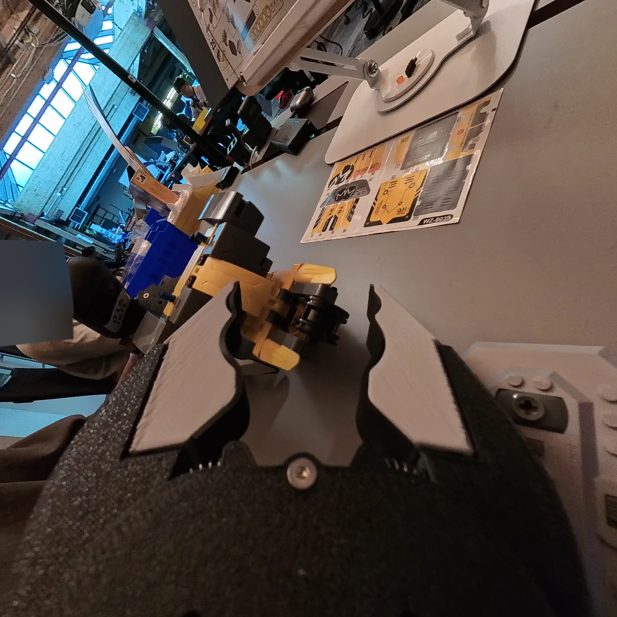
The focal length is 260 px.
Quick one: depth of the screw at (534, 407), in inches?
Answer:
3.7 inches
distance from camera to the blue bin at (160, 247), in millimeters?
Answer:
642 millimeters
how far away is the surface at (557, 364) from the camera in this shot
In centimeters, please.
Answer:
9.7 centimeters
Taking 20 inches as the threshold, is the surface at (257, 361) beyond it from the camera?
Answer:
No
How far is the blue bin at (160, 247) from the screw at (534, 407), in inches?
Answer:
28.9 inches
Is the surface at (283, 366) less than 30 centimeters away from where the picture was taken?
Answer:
Yes
